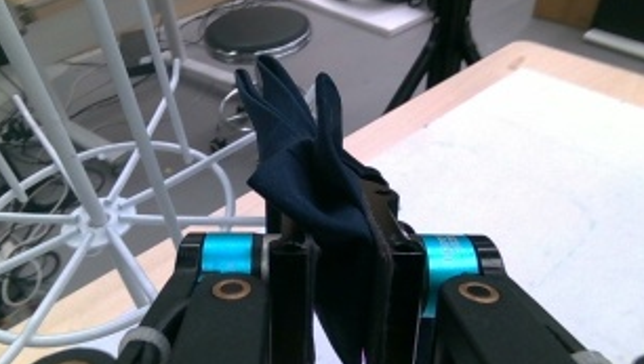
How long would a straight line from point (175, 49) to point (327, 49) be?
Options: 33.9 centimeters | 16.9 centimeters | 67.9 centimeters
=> 67.9 centimeters
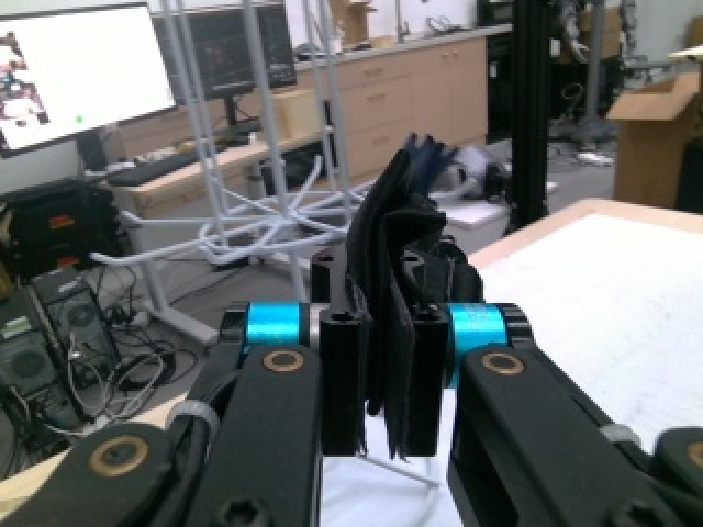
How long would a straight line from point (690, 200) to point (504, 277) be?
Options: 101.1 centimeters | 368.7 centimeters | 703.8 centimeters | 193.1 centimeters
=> 193.1 centimeters
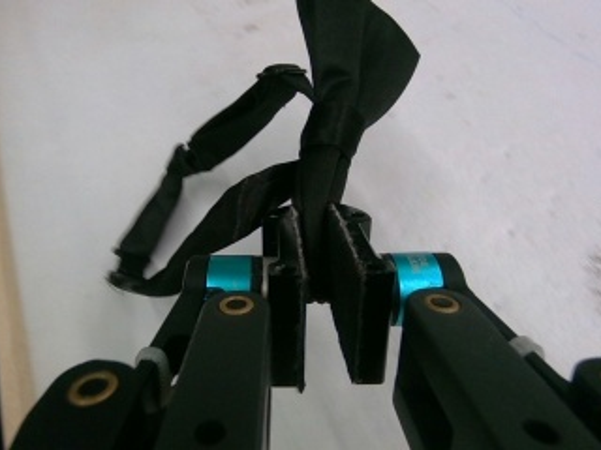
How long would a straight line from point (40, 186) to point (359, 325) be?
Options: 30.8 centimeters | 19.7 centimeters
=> 19.7 centimeters
